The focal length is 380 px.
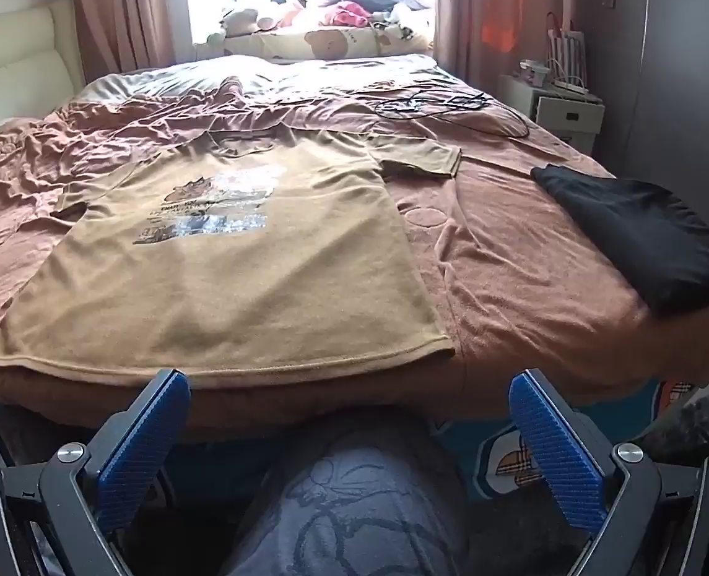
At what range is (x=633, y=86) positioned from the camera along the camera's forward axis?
1.275 metres

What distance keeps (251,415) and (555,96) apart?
1.722 metres

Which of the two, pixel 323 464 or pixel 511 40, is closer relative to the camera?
pixel 323 464

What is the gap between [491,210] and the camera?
51.4 cm

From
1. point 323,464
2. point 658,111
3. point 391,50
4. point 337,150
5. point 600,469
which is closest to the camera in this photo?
point 600,469

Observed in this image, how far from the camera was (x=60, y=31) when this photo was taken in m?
1.186

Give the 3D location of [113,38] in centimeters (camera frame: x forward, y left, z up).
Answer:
(131.7, 113.7, 115.2)

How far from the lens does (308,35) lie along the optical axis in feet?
5.064

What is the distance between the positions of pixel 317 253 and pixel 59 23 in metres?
1.972

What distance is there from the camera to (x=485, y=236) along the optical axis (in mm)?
462

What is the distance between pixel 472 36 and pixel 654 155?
98.8 centimetres

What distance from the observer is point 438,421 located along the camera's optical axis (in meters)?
0.348

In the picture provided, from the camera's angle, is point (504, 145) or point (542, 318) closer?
point (542, 318)

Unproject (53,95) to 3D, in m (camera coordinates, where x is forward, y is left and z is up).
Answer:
(1.247, 1.380, 0.850)

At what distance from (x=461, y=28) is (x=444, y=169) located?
135.4 cm

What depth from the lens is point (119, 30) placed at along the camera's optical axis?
127.2cm

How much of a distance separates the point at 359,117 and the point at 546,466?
31.86 inches

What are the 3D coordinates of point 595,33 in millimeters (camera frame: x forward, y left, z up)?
(1396, -1223, 1248)

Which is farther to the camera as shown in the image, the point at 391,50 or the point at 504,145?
the point at 391,50

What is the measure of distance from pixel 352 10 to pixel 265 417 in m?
1.908

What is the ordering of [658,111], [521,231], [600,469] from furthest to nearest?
1. [658,111]
2. [521,231]
3. [600,469]

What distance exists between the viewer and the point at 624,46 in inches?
48.90

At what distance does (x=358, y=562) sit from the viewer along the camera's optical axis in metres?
0.200
